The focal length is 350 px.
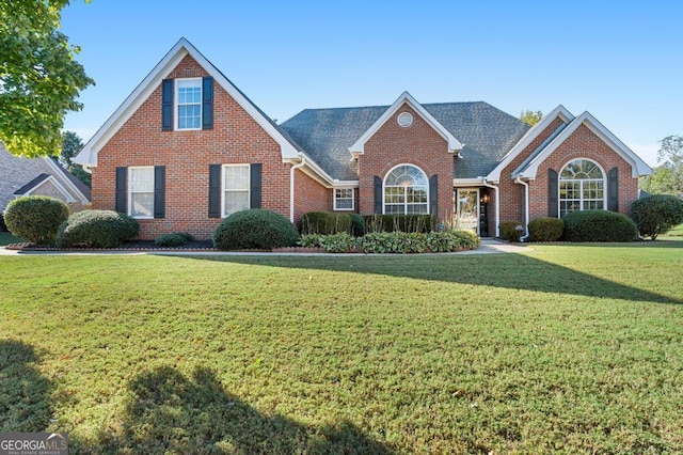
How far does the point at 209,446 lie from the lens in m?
2.41

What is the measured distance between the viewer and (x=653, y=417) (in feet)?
8.52

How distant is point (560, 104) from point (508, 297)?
15051 millimetres

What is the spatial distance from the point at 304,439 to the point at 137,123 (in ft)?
46.0

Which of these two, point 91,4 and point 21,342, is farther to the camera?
point 91,4

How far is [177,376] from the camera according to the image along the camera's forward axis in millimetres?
3193

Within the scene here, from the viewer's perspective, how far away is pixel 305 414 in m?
2.69

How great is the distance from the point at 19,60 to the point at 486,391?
7.59 m

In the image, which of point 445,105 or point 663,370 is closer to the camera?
point 663,370

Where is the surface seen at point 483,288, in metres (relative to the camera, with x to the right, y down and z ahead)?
(2.22, 0.95, 5.50)

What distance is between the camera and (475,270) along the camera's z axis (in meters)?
6.78

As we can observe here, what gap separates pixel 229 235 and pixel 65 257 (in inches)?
155

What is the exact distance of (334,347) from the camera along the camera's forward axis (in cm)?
360

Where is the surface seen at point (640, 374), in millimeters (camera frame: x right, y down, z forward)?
(2612, 1281, 3084)

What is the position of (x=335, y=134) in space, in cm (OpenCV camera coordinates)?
(-34, -535, 2025)

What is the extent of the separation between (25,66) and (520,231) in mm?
15409

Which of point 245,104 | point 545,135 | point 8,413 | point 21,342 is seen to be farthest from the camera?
point 545,135

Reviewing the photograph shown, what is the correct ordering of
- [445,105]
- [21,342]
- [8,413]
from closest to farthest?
[8,413] < [21,342] < [445,105]

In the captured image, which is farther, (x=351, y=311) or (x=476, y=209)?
(x=476, y=209)

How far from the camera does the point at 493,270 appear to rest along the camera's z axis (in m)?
6.80

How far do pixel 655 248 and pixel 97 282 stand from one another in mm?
14197

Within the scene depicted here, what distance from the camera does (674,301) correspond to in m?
4.82

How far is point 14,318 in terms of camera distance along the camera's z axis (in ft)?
14.4
